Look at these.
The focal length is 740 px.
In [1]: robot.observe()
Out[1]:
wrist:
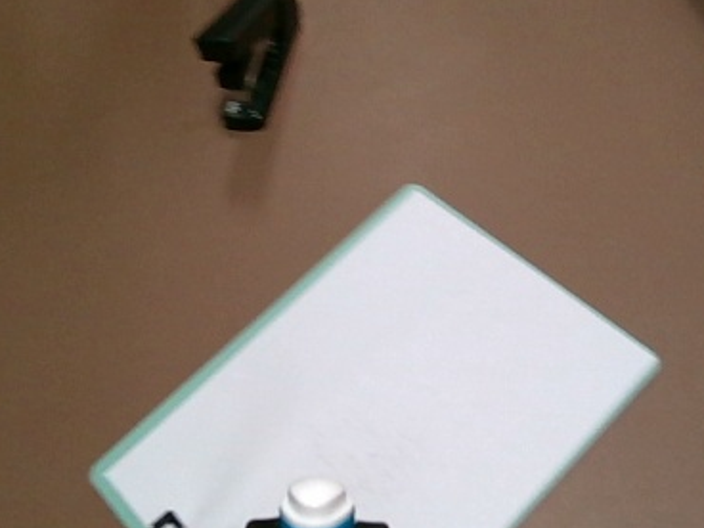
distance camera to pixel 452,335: 49.1 cm
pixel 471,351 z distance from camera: 48.3 cm
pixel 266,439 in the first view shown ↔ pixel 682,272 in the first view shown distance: 29.6 cm
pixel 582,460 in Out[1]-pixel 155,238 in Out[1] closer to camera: pixel 582,460 in Out[1]
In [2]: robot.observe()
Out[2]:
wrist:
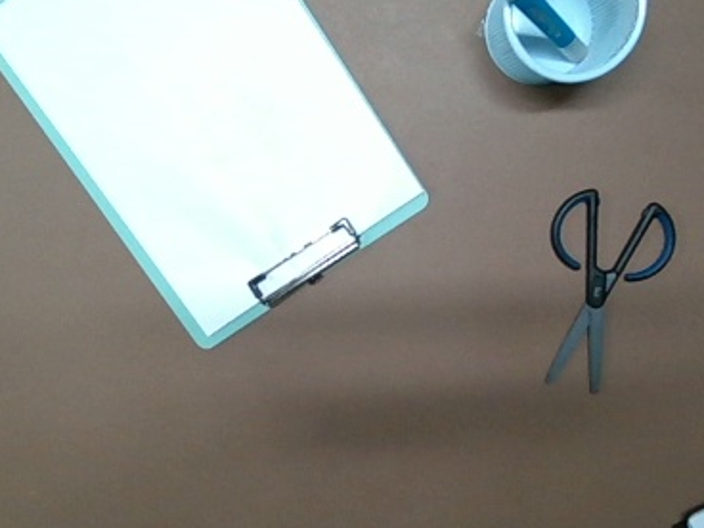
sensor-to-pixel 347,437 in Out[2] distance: 61.3 cm
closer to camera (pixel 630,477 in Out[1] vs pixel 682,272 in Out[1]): pixel 630,477 in Out[1]
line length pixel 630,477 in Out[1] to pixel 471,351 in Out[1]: 12.4 cm
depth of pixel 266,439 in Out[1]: 47.5 cm
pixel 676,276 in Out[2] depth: 58.2 cm
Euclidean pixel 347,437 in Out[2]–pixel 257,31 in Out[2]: 33.0 cm
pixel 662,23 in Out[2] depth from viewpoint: 55.7 cm
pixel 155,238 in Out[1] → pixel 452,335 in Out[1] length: 24.6 cm
